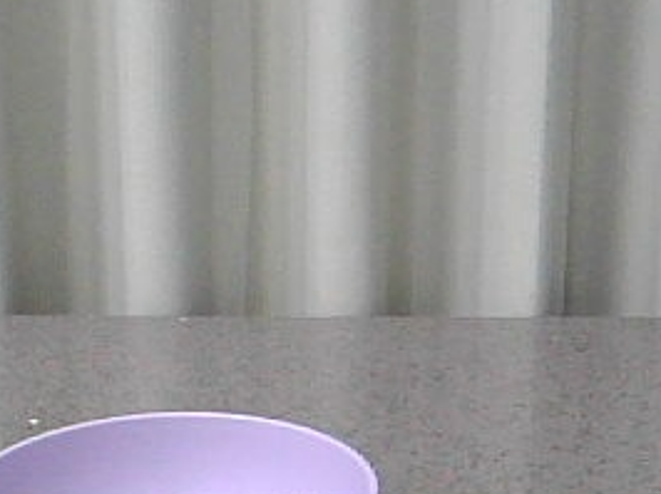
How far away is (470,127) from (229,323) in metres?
0.203

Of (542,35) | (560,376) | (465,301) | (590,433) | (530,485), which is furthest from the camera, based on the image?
(465,301)

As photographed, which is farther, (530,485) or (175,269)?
(175,269)

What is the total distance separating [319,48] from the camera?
782 millimetres

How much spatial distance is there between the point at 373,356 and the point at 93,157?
0.239 meters

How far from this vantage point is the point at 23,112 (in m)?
0.801

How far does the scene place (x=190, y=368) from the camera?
691mm

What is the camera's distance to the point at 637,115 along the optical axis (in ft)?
2.717

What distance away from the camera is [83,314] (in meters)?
0.835

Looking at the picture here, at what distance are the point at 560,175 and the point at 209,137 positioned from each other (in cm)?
22.9

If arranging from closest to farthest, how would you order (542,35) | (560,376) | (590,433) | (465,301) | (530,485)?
(530,485), (590,433), (560,376), (542,35), (465,301)

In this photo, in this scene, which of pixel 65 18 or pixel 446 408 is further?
pixel 65 18

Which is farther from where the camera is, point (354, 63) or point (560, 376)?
point (354, 63)

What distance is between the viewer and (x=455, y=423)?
60.8cm

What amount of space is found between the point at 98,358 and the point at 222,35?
0.227m

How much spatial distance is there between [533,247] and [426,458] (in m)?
0.278

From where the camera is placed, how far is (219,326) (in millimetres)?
779

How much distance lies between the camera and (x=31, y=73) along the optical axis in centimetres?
80.0

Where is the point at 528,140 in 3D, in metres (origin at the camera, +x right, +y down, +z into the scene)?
(0.126, -0.068, 0.794)

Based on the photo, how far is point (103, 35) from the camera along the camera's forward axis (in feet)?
2.594

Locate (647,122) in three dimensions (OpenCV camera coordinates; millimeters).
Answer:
(209, -82, 826)

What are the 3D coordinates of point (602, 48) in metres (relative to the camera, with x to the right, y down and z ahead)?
(0.177, -0.129, 0.815)

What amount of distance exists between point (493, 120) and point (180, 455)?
1.385 feet
